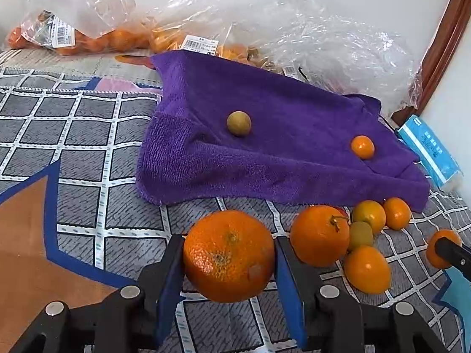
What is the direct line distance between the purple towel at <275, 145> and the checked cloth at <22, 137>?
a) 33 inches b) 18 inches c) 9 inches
c

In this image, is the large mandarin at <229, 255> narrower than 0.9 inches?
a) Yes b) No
b

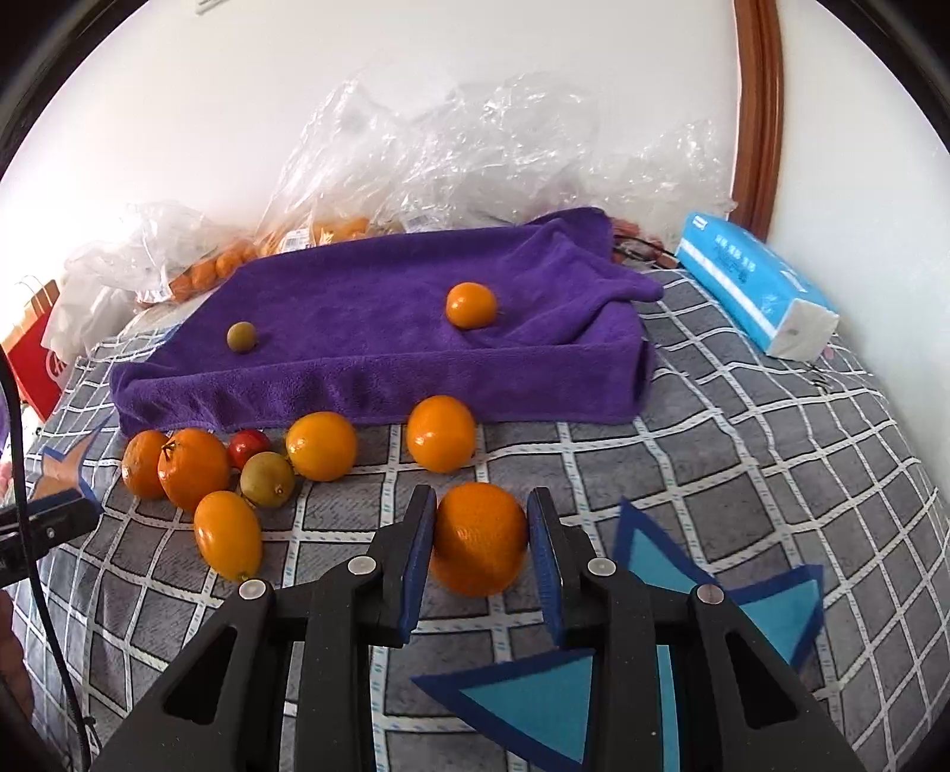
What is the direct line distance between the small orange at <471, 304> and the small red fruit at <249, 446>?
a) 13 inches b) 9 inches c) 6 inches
c

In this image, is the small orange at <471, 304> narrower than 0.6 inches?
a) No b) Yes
a

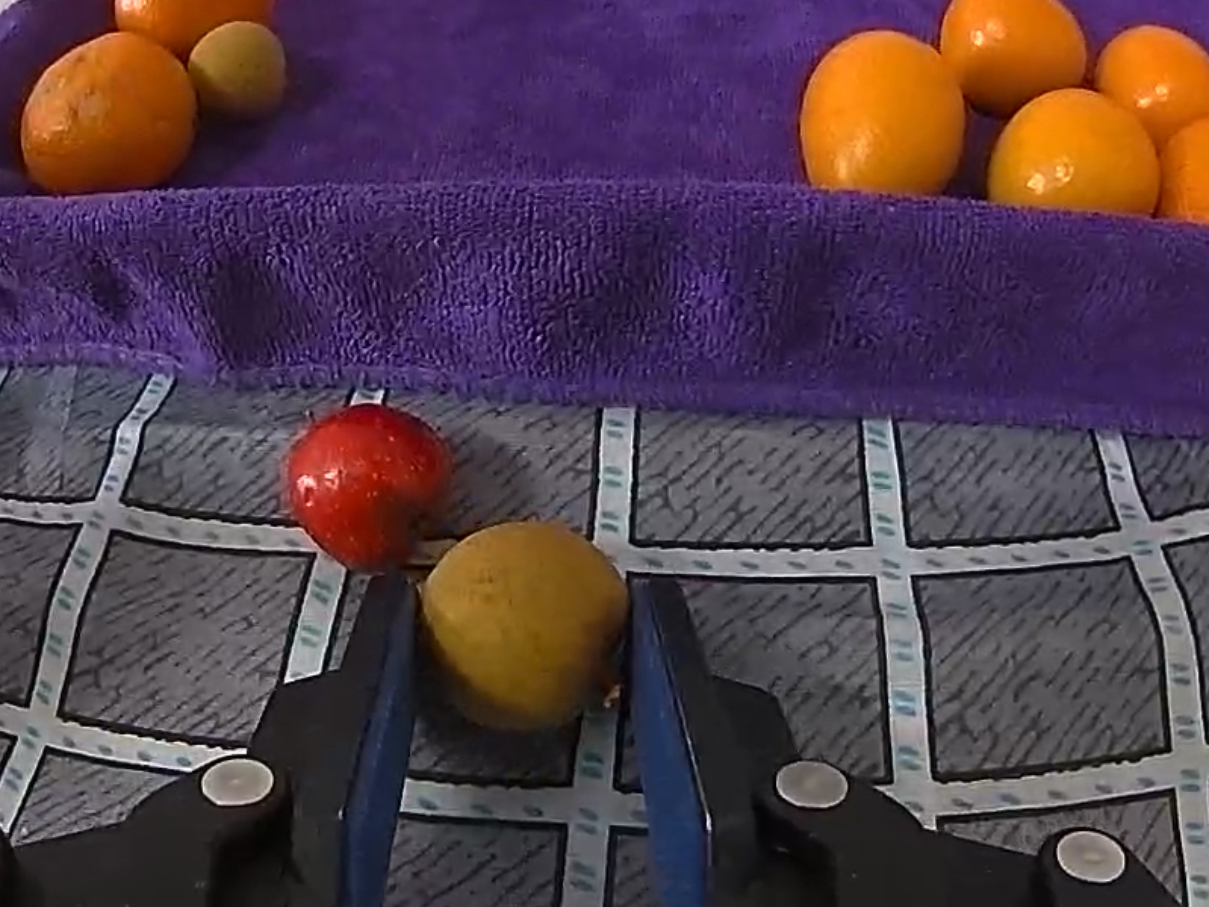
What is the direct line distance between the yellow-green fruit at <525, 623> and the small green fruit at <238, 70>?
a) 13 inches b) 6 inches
b

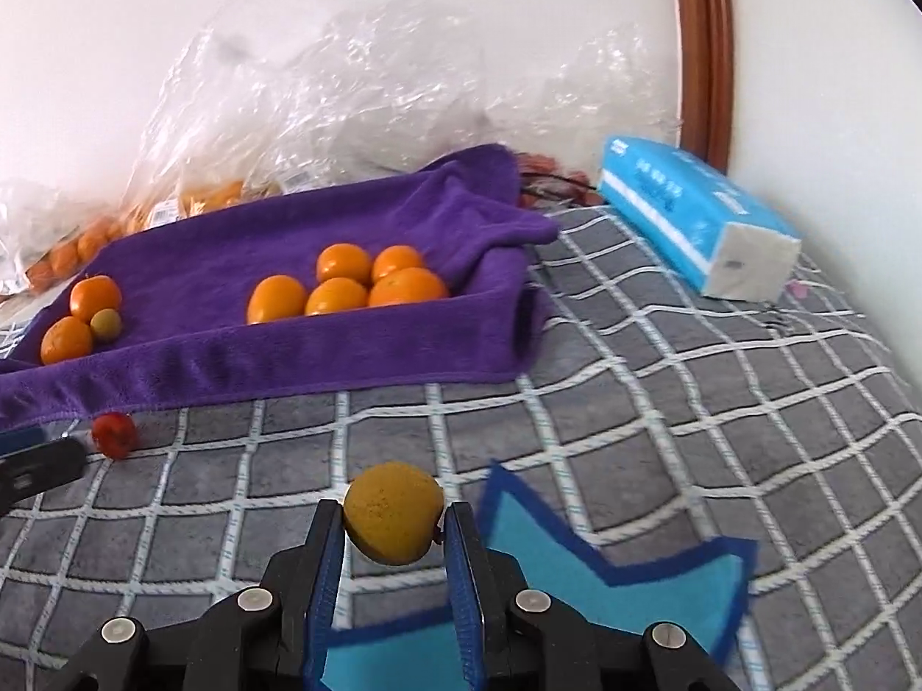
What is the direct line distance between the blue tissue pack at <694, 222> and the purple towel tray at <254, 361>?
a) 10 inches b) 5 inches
a

